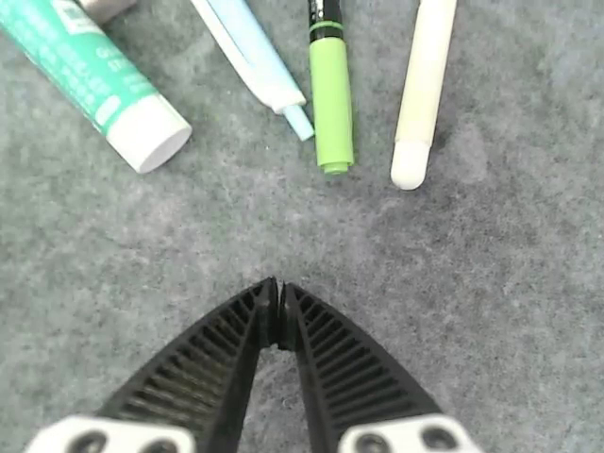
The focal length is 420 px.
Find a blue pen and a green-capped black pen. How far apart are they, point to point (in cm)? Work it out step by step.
Blue pen: pixel (250, 57), depth: about 13.4 cm
Green-capped black pen: pixel (330, 94), depth: about 13.1 cm
Offset across the image: about 2.8 cm
Depth offset = 13.4 - 13.1 = 0.3 cm
Straight-line distance = sqrt(offset across the image^2 + depth offset^2) = sqrt(2.8^2 + 0.3^2) = 2.8 cm
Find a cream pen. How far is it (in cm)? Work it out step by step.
Position in the image: (425, 85)
Opposite edges: (403, 90), (440, 96)
Size in the image = sqrt((440 - 403)^2 + (96 - 90)^2) = 37 px
Physical size: about 1.2 cm
Distance = focal length * physical size / size in the image = 420 * 1.2 / 37 = 13.6 cm
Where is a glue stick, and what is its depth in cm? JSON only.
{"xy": [95, 85], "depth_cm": 11.3}
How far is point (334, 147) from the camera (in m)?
0.130
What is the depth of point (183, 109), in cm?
13.3
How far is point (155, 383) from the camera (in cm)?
8.8
